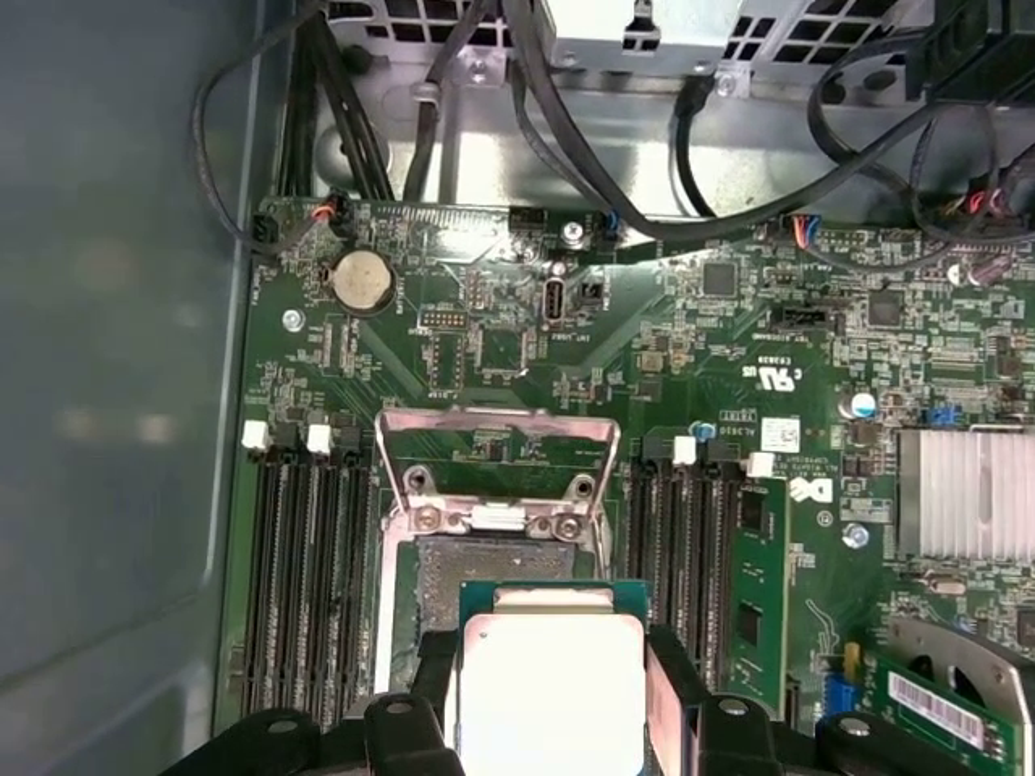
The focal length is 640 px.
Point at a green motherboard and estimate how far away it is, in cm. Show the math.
Location: (760, 375)
Opposite edges: (237, 466), (900, 468)
Size in the image = sqrt((900 - 237)^2 + (468 - 466)^2) = 663 px
Physical size: about 22.4 cm
Depth = focal length * physical size / size in the image = 640 * 22.4 / 663 = 21.6 cm
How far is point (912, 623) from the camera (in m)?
0.181
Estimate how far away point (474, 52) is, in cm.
23.5
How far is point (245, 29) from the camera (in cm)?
21.2
